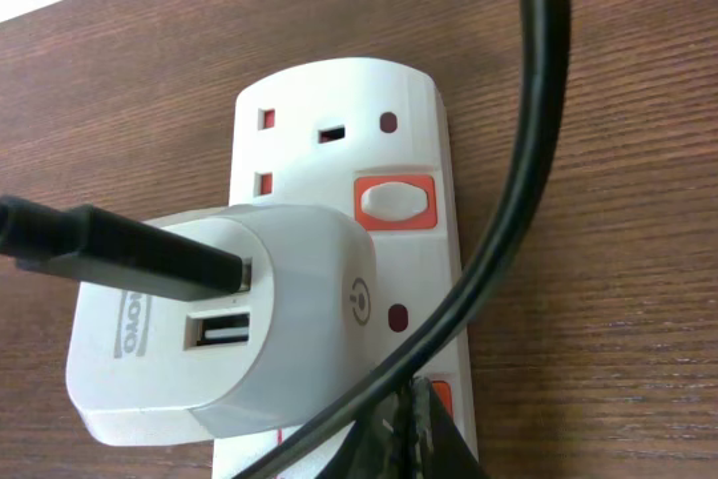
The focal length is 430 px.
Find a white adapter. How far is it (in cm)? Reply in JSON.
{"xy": [180, 365], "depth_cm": 7.9}
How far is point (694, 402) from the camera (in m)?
0.108
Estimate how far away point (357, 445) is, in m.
0.063
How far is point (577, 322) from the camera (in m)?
0.121
